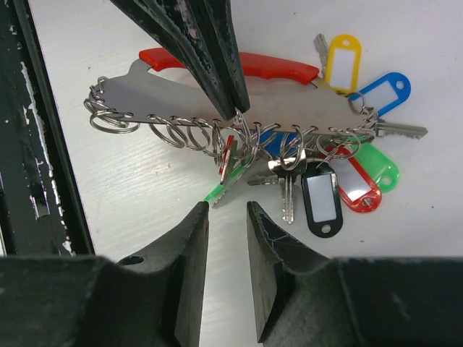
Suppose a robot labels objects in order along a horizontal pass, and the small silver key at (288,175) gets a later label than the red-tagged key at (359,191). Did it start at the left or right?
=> right
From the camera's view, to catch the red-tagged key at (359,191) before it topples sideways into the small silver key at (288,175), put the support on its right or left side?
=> left
